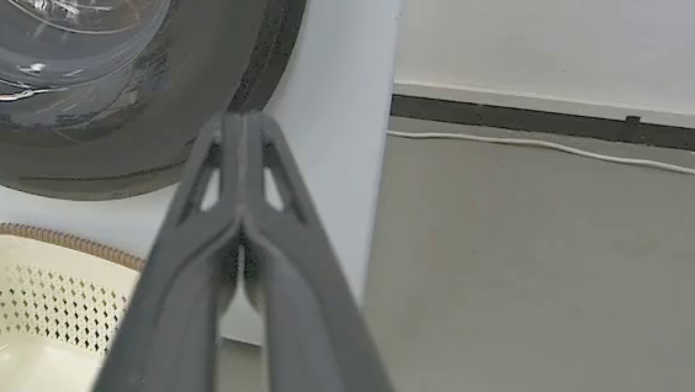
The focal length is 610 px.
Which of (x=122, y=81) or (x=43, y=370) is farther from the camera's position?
(x=43, y=370)

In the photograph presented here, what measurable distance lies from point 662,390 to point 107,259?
23.36 inches

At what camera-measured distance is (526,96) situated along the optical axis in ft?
3.439

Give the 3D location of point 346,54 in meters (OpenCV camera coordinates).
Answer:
(0.000, -0.103, 0.443)

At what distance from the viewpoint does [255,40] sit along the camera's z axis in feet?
1.304

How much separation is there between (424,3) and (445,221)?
34.3 centimetres

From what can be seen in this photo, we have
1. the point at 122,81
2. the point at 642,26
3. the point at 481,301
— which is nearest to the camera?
the point at 122,81

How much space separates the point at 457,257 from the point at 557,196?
0.217 meters

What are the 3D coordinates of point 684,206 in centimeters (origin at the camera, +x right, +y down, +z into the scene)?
(47.7, 0.9, 97.6)

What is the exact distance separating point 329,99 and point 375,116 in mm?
37

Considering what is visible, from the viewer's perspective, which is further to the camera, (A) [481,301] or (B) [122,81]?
(A) [481,301]

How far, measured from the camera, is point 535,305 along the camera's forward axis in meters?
0.808

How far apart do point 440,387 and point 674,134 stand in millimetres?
623

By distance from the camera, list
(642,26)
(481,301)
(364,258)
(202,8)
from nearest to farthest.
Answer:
(202,8) < (364,258) < (481,301) < (642,26)

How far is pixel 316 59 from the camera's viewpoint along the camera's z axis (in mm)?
448

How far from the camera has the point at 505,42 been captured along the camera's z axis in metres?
0.994

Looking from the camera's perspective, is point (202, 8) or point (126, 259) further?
point (126, 259)

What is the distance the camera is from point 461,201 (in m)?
0.948

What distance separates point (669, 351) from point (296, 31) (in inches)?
24.04

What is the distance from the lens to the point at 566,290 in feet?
2.732

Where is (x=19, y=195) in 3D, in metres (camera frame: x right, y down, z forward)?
(-0.336, 0.004, 0.582)

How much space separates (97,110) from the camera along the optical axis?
0.464 metres

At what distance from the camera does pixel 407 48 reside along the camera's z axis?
102.1 centimetres
